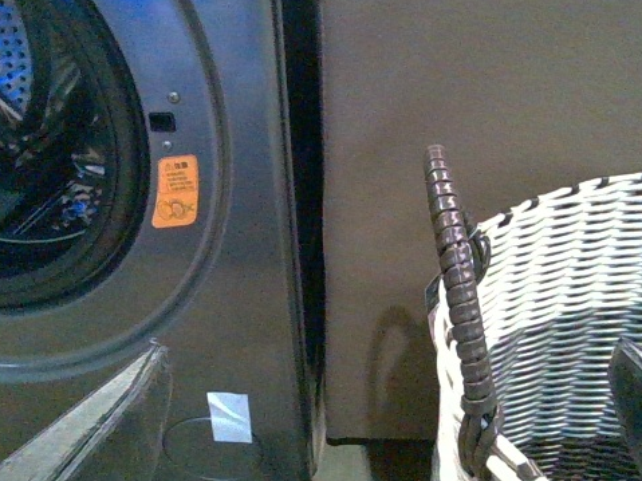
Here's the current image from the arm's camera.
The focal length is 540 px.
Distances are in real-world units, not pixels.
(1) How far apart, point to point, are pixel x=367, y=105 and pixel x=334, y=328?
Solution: ~219 mm
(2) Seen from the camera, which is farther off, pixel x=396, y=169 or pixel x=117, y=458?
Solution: Pixel x=396, y=169 is more distant.
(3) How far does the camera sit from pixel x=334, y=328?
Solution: That's 507 mm.
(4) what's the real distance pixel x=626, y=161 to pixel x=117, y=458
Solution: Best guess: 423 mm.
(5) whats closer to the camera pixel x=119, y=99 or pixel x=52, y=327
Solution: It looks like pixel x=119, y=99 is nearer.
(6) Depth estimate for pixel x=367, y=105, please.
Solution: About 388 mm.
